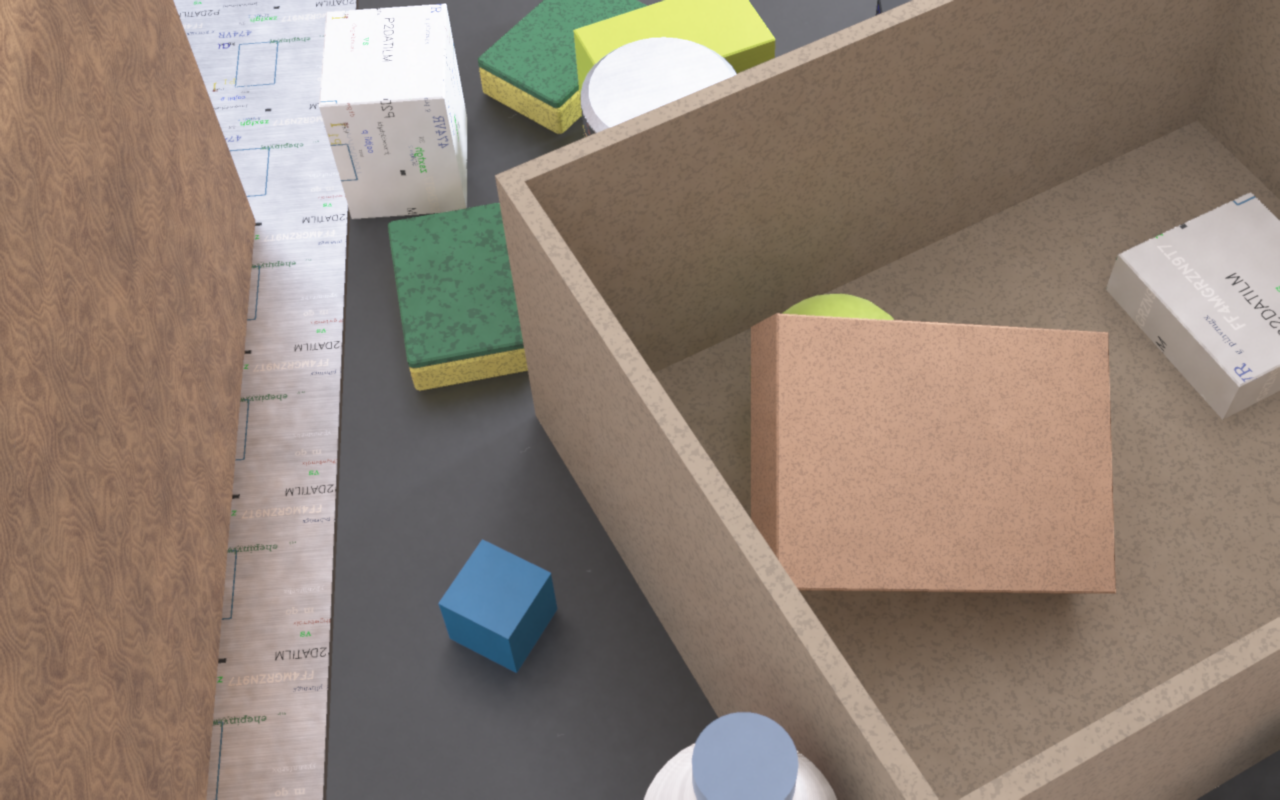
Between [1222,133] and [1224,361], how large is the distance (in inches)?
6.61

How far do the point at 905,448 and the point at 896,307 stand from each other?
155 millimetres

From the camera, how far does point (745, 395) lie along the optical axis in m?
0.74

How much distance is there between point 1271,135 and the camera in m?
0.78

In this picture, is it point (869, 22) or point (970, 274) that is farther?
point (970, 274)

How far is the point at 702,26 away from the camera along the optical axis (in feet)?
2.56

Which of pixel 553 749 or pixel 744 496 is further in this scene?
pixel 744 496

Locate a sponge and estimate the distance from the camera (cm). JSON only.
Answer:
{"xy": [545, 60], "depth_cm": 83.6}

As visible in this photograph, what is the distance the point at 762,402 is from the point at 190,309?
91.6 centimetres

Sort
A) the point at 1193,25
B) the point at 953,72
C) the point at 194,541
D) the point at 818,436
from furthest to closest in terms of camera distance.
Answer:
the point at 194,541, the point at 1193,25, the point at 953,72, the point at 818,436

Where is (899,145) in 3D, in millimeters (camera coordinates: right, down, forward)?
(118, -116, 704)

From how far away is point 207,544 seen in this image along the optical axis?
1410 millimetres

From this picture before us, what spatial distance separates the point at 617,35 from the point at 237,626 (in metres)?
0.85

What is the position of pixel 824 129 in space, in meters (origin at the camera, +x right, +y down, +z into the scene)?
(0.080, -0.117, 0.666)

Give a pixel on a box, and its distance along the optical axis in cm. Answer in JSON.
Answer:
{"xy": [395, 110], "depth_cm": 74.8}

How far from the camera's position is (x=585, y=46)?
774 millimetres

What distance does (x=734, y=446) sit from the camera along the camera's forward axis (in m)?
0.72

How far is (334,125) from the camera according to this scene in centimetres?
75.4

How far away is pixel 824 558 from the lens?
0.61 meters
